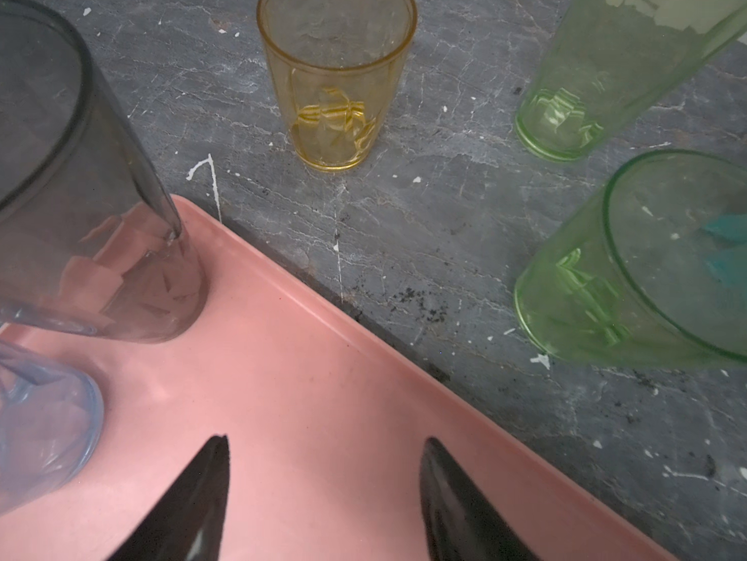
**Question:** How far forward along the approach axis does the green tumbler @ (657, 8) sit relative to the gripper's fingertips?
**Answer:** 4.9 inches

**Question:** How far does the TCP still need to travel forward to reach the level of the tray @ (275, 376)?
**Answer:** 3.3 inches

**Question:** State whether the green tumbler @ (657, 8) appears left or right of the gripper.
**Answer:** right

